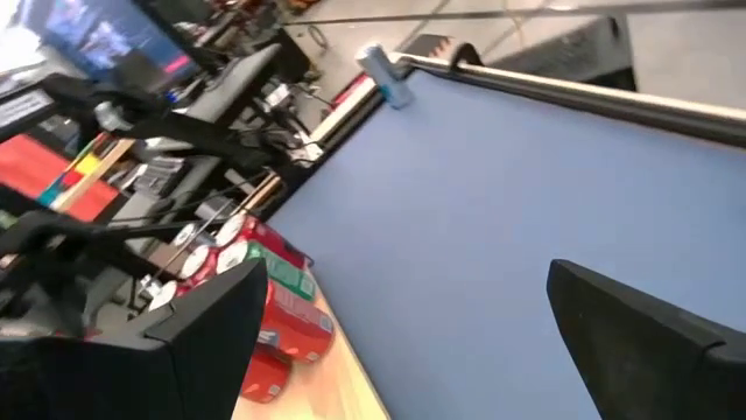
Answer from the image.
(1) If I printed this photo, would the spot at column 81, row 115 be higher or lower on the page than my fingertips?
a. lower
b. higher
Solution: b
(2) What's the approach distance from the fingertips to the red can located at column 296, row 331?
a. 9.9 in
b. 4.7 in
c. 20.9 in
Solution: a
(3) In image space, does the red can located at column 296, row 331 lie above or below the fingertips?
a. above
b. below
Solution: b
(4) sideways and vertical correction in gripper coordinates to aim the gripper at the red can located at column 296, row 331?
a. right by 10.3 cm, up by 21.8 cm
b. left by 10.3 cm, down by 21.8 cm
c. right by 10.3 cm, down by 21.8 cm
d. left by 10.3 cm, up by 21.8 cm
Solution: b
